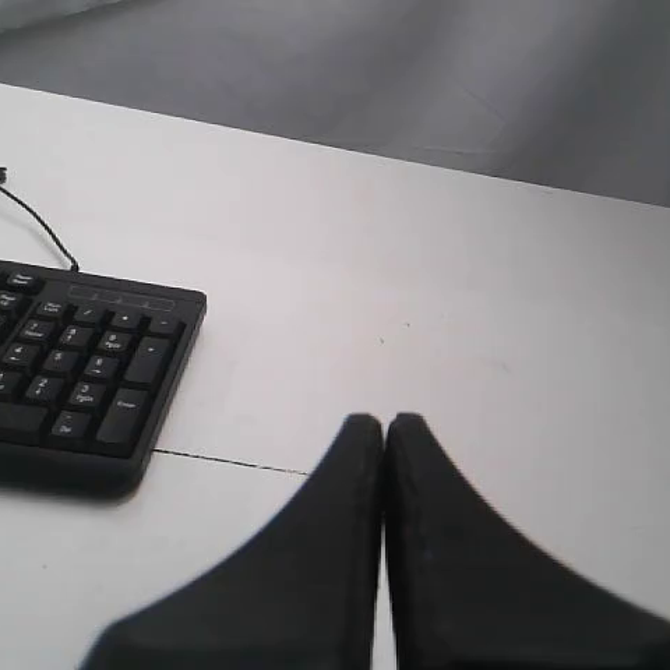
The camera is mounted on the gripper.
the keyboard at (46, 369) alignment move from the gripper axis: 154 millimeters left and 69 millimeters down.
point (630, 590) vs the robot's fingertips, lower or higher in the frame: Lower.
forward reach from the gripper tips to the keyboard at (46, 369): 199 millimeters.
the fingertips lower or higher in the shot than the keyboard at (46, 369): Lower.
